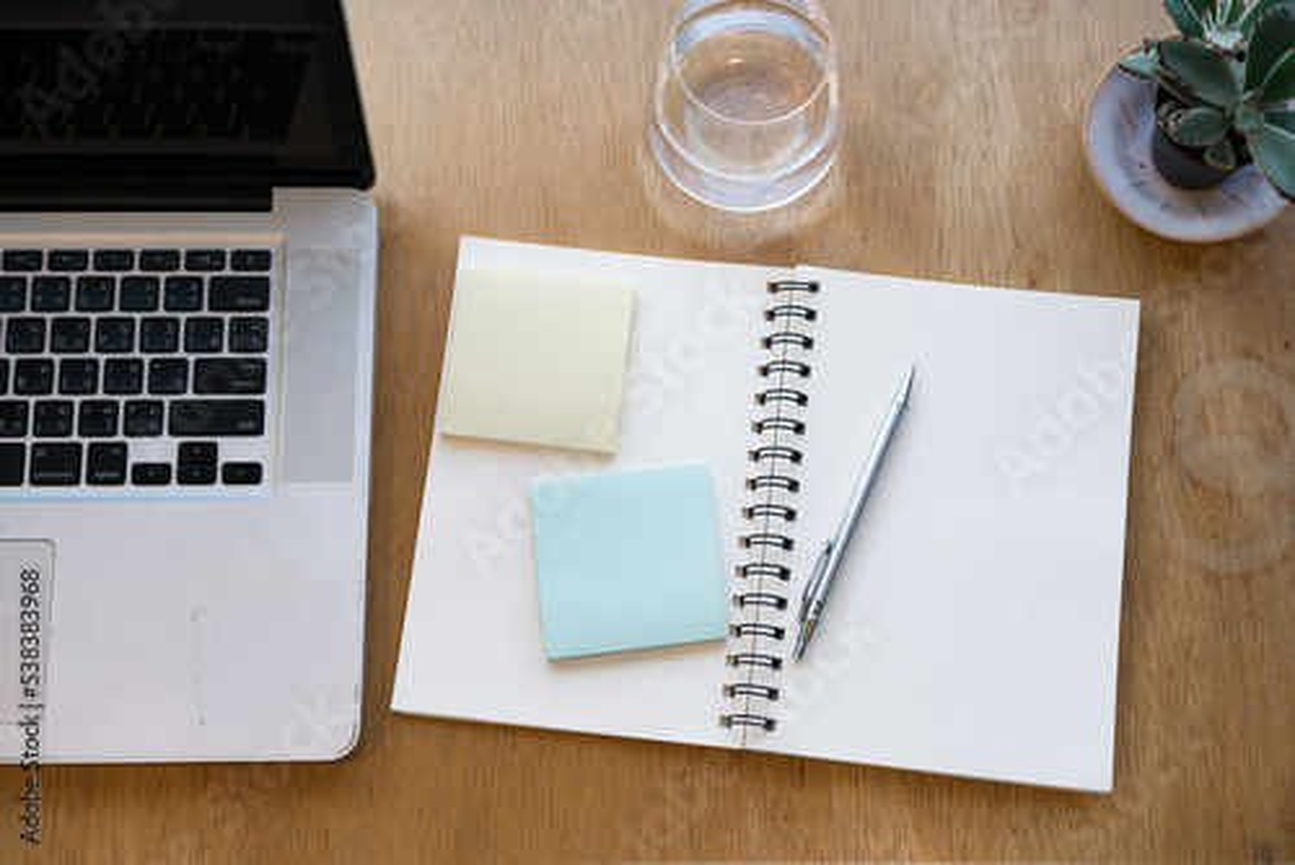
Q1. How far does the keyboard key at (216, 418) lie from the point of view of this shot?
[a] 132cm
[b] 83cm
A1. [b] 83cm

Q2. How far does the blue sticky note at (628, 560) lie from the point of view of this shot?
[a] 84cm
[b] 43cm
A2. [a] 84cm

Q3. How far does the yellow sticky note at (537, 361) lie from the point of view of this shot?
[a] 136cm
[b] 54cm
[c] 85cm
A3. [c] 85cm

Q4. How far does the notebook spiral binding at (773, 508) lie from the point of view of this shot?
[a] 167cm
[b] 85cm
[c] 22cm
[d] 43cm
A4. [b] 85cm

